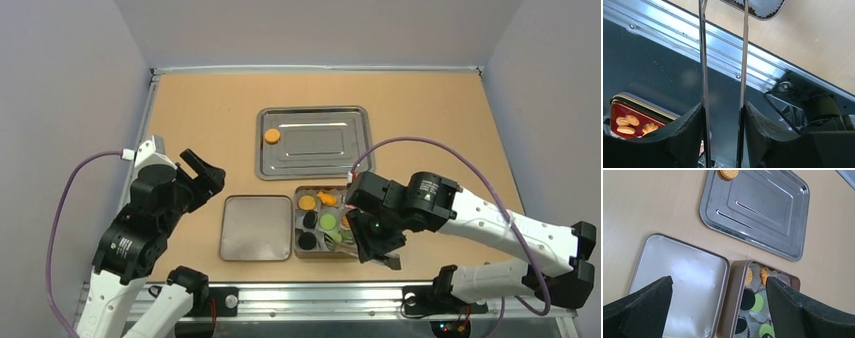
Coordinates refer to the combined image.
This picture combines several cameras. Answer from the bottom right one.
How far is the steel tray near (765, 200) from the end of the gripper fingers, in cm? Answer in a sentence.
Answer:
The Euclidean distance from the gripper fingertips to the steel tray near (765, 200) is 42.6 cm.
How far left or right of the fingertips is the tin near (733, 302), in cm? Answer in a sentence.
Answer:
To line the gripper up with the tin near (733, 302), it needs to move 2.0 cm to the right.
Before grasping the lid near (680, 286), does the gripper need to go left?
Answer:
Yep
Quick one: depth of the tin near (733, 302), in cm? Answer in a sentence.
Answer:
The distance from the camera to the tin near (733, 302) is 40.7 cm.
